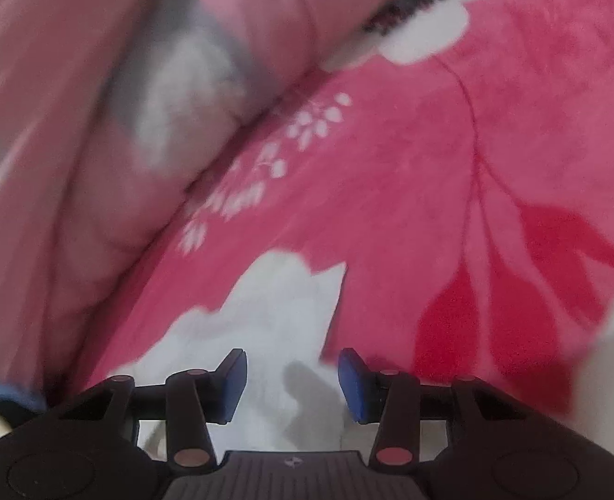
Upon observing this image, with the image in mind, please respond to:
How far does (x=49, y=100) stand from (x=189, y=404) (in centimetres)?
29.2

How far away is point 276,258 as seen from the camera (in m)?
0.198

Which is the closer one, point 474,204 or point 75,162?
point 474,204

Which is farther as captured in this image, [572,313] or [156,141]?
[156,141]

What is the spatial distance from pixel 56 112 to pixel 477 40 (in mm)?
324

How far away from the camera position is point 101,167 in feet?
0.896

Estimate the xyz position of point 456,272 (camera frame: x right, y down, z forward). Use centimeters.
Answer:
(6.1, 0.8, 13.3)

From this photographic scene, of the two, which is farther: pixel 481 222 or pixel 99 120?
pixel 99 120

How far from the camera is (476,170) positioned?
142mm

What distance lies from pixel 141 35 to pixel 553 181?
11.66 inches

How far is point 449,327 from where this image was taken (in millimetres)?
126

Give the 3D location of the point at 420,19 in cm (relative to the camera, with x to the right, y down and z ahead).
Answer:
(8.3, -16.8, 20.3)

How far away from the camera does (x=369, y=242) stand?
0.165 meters

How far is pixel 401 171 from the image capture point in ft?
0.551

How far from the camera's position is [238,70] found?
248 mm

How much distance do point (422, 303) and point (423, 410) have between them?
0.061 meters

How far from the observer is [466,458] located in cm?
5.5

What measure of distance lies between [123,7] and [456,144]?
10.93 inches

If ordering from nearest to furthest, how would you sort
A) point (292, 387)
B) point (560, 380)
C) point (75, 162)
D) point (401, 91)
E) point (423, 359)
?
point (560, 380) → point (423, 359) → point (292, 387) → point (401, 91) → point (75, 162)

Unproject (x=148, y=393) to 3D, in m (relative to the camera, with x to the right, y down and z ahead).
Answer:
(-0.043, 0.038, 0.081)

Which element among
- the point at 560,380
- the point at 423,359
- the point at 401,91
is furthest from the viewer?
the point at 401,91

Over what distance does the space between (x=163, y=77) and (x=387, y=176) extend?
0.638 ft

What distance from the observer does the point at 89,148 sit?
0.857ft
